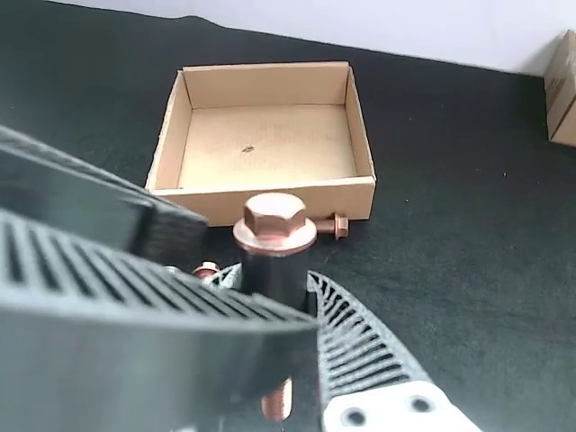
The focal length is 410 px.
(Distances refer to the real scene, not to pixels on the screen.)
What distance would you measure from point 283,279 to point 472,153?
0.305 metres

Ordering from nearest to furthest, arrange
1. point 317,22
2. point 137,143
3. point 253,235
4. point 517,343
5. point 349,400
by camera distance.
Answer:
point 349,400 → point 253,235 → point 517,343 → point 137,143 → point 317,22

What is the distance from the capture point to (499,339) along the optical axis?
251 millimetres

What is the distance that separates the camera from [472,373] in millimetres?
238

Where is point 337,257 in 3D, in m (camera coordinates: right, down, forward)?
(0.038, 0.034, 0.293)

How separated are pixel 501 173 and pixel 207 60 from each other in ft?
1.050

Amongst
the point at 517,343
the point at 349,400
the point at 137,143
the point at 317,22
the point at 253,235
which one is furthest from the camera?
the point at 317,22

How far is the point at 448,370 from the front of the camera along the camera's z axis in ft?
0.788

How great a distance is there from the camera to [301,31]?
47.0 cm

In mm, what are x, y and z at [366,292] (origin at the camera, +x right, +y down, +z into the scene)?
(56, 55, 276)

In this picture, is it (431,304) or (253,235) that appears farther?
(431,304)

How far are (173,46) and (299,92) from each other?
188mm

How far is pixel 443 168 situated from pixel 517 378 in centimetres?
17.3

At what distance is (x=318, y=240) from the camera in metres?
0.304

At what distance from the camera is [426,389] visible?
0.080 meters

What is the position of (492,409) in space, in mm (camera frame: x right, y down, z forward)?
(115, 109, 225)

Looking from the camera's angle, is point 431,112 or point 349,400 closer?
point 349,400

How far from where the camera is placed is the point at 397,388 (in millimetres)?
79

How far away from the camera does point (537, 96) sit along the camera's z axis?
16.04 inches

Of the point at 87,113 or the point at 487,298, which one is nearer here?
the point at 487,298

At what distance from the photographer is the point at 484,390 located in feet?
0.760

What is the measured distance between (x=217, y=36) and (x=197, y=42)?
2.5 cm

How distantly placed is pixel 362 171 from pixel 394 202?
0.121 feet
